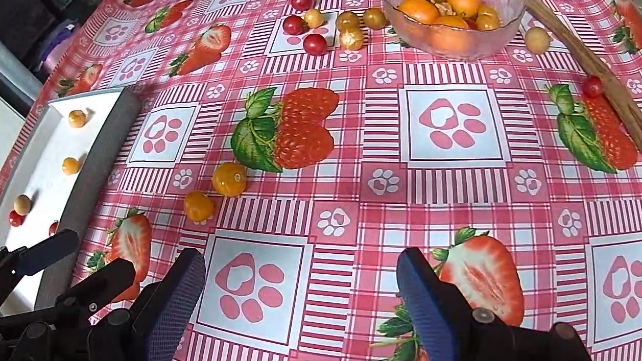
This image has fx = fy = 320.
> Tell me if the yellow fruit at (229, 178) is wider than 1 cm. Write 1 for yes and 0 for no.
1
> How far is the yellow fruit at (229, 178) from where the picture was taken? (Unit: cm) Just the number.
20.8
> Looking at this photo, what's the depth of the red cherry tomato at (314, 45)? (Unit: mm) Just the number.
258
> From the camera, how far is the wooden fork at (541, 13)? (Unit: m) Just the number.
0.214
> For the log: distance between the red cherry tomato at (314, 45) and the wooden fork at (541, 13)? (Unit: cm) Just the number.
23.8
